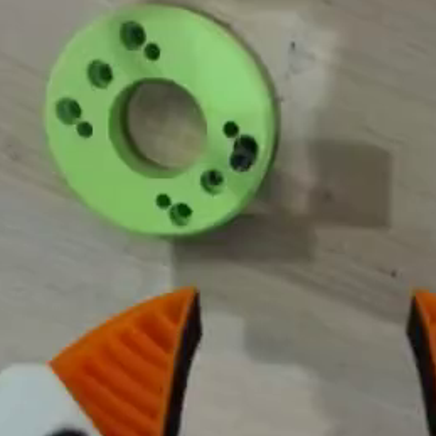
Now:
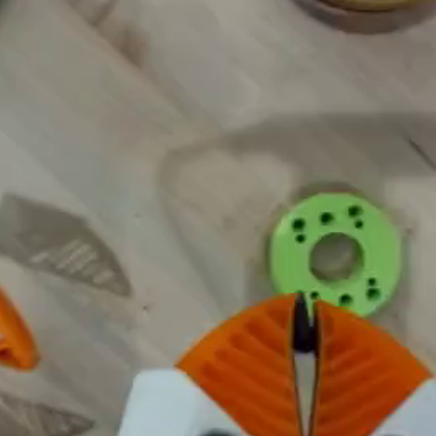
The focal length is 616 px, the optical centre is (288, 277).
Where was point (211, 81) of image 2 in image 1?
out of view
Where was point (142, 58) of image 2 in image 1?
out of view
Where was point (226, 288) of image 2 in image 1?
[61, 249]
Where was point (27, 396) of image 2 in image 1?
out of view
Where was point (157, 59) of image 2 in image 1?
out of view
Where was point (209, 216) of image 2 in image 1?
out of view
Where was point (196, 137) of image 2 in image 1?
out of view
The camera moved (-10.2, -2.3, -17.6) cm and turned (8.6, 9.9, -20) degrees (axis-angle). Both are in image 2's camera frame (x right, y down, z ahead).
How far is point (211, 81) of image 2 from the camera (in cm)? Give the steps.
Match in image 1: out of view, so can't triangulate
Estimated depth ≈ 40.4 cm
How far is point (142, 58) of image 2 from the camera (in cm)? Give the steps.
Match in image 1: out of view, so can't triangulate
Estimated depth ≈ 39.9 cm
